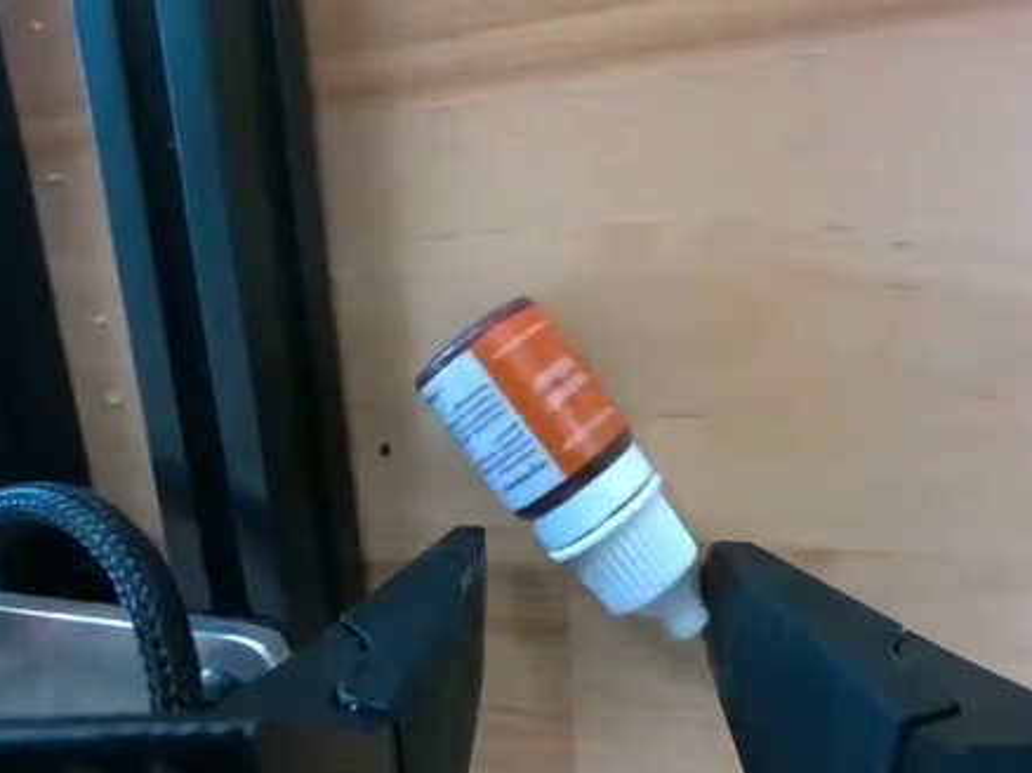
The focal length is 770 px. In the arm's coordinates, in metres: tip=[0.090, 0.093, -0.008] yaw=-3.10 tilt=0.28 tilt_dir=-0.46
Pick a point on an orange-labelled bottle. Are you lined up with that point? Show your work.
Orange-labelled bottle: at (550, 448)
Where the gripper would land: (602, 565)
Error right in the picture ~ -0.004 m
Error up in the picture ~ 0.020 m
Picture right, in the arm's axes = (cos(yaw), sin(yaw)) = (cos(-3.10), sin(-3.10)) = (-0.999, -0.042)
Picture up, in the arm's axes = (-sin(yaw), cos(yaw)) = (0.042, -0.999)
Move = error right * picture right + error up * picture up = -0.004 * (-0.999, -0.042) + 0.020 * (0.042, -0.999) = (0.005, -0.020) m
Target = tip + move = (0.090, 0.093) + (0.005, -0.020) = (0.095, 0.073) m
Distance to move = sqrt(0.005**2 + (-0.020)**2) = 0.021 m
Lined up (within 0.02 m)? 0.021 >= 0.02, so no
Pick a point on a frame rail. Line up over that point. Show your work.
Frame rail: at (222, 309)
Where the gripper would land: (602, 565)
Error right in the picture ~ -0.052 m
Error up in the picture ~ 0.036 m
Picture right, in the arm's axes = (cos(yaw), sin(yaw)) = (cos(-3.10), sin(-3.10)) = (-0.999, -0.042)
Picture up, in the arm's axes = (-sin(yaw), cos(yaw)) = (0.042, -0.999)
Move = error right * picture right + error up * picture up = -0.052 * (-0.999, -0.042) + 0.036 * (0.042, -0.999) = (0.053, -0.034) m
Target = tip + move = (0.090, 0.093) + (0.053, -0.034) = (0.143, 0.059) m
Distance to move = sqrt(0.053**2 + (-0.034)**2) = 0.063 m
Lined up before the move (within 0.02 m)? 0.063 >= 0.02, so no
